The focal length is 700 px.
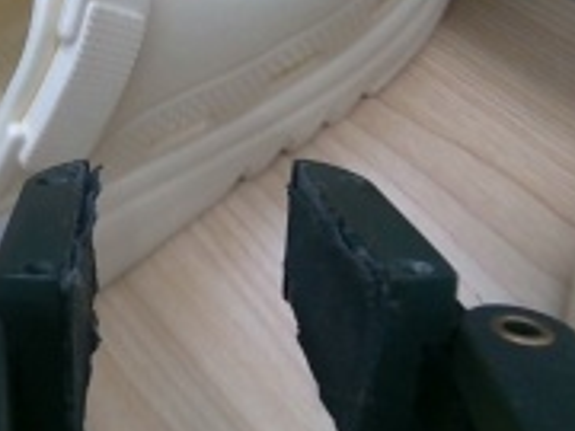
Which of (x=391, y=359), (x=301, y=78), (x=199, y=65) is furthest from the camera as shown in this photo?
(x=301, y=78)

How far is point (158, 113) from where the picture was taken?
0.164m

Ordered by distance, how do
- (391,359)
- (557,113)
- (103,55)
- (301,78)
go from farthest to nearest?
(557,113), (301,78), (103,55), (391,359)

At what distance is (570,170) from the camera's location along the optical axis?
0.686 ft

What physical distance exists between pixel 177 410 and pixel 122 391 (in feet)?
0.053

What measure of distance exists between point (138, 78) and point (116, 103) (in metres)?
0.011

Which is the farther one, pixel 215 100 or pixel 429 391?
pixel 215 100

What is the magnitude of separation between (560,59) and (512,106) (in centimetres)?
2.2

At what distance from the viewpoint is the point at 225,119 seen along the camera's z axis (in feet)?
0.604

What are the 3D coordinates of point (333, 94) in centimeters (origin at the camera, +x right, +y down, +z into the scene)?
(1.2, -3.5, 20.8)

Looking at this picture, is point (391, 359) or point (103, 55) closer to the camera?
point (391, 359)

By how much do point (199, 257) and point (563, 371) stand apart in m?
0.139

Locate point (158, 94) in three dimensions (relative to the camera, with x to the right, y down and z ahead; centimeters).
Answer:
(-3.0, -2.9, 16.0)

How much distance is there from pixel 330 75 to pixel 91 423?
11.7 cm

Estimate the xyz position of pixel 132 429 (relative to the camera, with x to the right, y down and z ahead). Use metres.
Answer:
(-0.041, 0.057, 0.182)

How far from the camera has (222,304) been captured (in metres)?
0.197

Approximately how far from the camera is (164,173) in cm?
18.3

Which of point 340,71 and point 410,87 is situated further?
point 410,87

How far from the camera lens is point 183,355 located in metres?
0.191

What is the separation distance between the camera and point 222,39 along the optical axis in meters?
0.164

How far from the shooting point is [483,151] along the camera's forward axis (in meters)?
0.213

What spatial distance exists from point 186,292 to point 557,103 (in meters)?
0.119

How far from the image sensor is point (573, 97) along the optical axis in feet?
0.720
